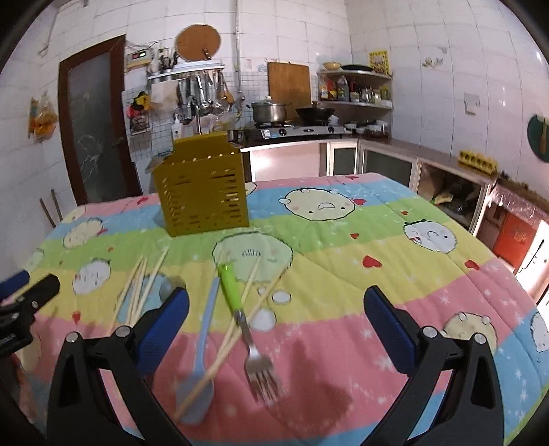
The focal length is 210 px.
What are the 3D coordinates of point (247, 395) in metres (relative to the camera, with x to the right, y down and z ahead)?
(-0.023, 0.140, 0.132)

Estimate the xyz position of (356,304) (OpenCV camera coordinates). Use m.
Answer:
(0.089, 0.086, 0.208)

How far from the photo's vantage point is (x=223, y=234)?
0.349 meters

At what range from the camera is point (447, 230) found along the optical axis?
0.281 metres

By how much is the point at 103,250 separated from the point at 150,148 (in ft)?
4.575

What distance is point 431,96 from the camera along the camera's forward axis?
1.183 m

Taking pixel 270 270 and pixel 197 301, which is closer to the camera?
pixel 197 301

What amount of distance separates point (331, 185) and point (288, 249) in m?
0.268

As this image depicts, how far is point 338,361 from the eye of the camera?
0.153 metres

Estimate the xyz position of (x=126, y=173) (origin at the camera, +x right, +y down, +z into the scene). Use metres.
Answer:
(-1.199, -0.417, 1.358)

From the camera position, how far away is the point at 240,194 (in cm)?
34.9

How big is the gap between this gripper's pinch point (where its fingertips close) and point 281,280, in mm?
129

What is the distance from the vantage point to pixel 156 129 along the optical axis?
1328 mm

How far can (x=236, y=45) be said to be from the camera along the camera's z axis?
125.3 centimetres

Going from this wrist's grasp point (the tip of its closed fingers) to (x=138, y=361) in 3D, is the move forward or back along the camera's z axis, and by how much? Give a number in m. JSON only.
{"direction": "back", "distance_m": 0.078}

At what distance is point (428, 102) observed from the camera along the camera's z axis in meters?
1.242

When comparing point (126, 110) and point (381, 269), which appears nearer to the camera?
point (381, 269)

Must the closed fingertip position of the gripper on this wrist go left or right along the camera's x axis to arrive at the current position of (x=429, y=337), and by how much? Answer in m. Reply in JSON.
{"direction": "right", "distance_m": 0.055}

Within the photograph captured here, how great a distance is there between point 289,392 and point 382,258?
0.207m

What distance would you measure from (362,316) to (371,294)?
123 mm

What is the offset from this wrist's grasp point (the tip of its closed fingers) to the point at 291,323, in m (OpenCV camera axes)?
(0.015, 0.062, 0.068)

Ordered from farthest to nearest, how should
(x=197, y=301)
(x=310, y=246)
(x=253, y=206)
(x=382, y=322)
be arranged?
1. (x=253, y=206)
2. (x=310, y=246)
3. (x=197, y=301)
4. (x=382, y=322)

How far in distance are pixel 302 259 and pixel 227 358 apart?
0.164 meters

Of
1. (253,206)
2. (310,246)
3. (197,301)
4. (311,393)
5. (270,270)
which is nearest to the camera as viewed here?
(311,393)

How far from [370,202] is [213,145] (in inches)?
13.24

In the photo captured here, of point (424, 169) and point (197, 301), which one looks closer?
point (197, 301)

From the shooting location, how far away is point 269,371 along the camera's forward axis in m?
0.147
